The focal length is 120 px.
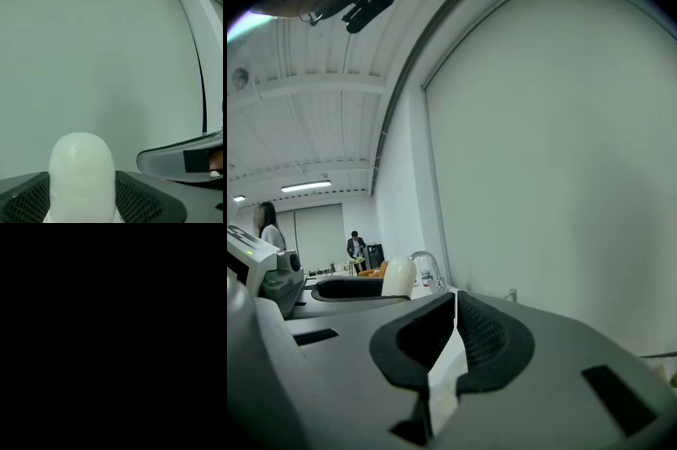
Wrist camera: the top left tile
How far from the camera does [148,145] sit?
0.734m

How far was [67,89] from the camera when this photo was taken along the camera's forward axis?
603mm

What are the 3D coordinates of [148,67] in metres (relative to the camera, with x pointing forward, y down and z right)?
(0.757, -0.271, 0.239)

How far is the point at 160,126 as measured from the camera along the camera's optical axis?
764 millimetres

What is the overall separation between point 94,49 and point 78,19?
0.239 metres

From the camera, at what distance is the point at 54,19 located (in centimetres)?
59.8

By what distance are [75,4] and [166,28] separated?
68.5cm

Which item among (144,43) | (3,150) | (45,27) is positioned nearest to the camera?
(3,150)

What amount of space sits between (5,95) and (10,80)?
0.090m

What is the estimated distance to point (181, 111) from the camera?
32.56 inches

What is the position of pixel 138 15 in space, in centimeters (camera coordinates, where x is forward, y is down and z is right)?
(76.8, -67.9, 22.0)

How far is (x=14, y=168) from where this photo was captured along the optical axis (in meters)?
0.489

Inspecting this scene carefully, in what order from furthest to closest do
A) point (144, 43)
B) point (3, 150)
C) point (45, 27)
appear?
1. point (144, 43)
2. point (45, 27)
3. point (3, 150)

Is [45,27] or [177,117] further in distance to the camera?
[177,117]

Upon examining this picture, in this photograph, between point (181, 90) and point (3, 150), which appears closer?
point (3, 150)

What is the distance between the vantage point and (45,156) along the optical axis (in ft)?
1.802

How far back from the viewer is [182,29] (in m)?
0.896

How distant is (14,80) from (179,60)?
109.2cm

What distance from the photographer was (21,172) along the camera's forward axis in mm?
499

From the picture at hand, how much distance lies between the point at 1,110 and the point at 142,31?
1.013 m

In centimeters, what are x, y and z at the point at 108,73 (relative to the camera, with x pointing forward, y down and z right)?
(67.5, -21.3, -0.9)

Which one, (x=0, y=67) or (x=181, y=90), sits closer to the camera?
(x=0, y=67)

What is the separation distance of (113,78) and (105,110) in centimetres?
18.4
